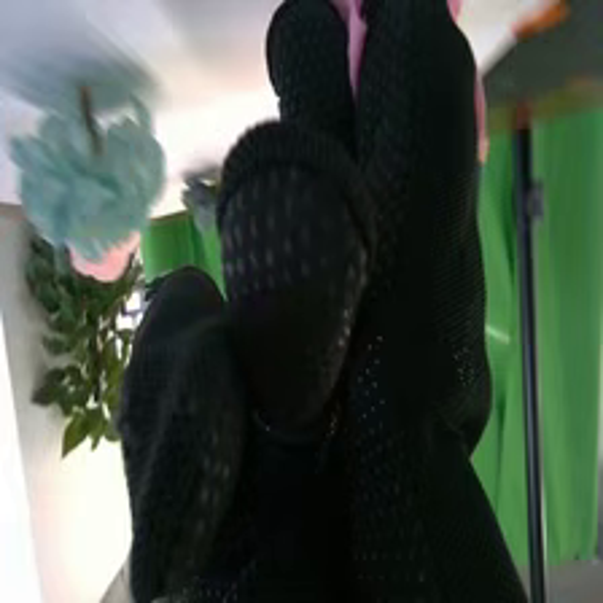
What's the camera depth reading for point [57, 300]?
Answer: 2.39m.
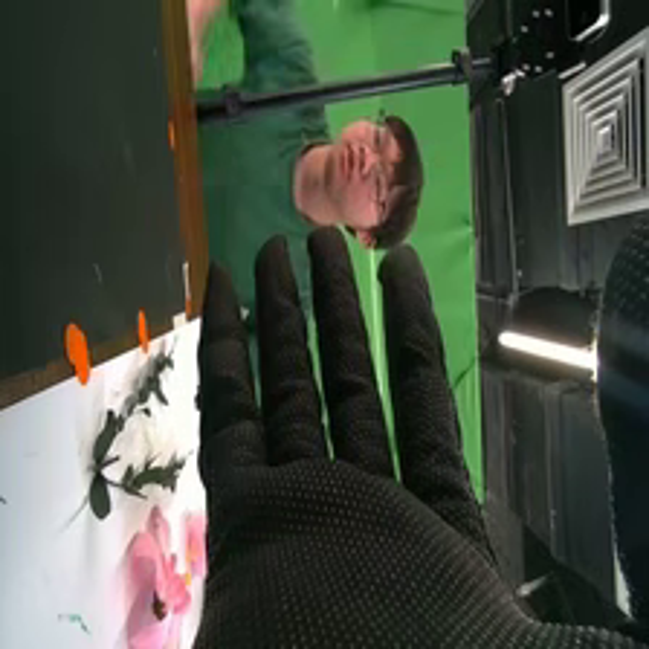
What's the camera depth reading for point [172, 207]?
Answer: 0.34m.
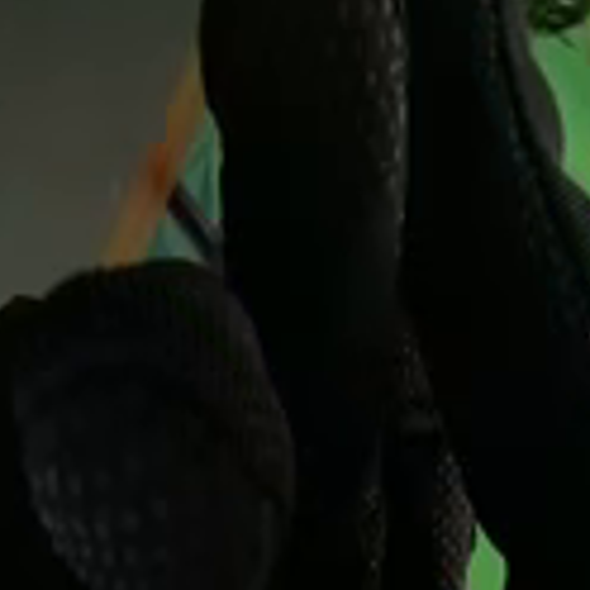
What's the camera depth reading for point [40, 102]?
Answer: 0.17m.
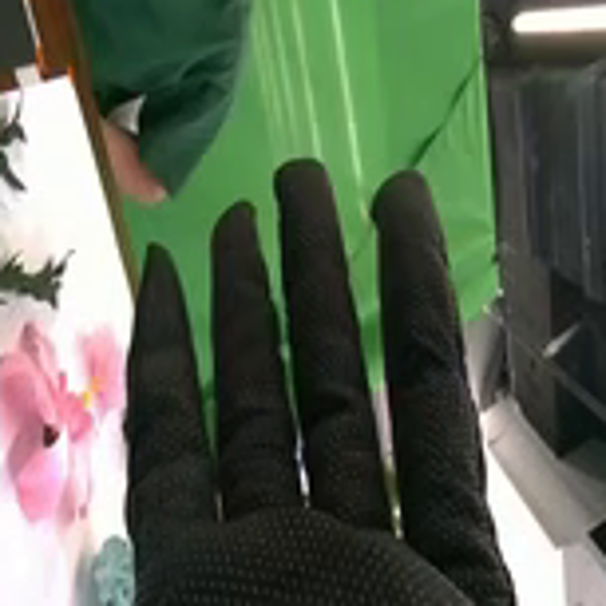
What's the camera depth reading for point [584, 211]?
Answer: 1.60m.
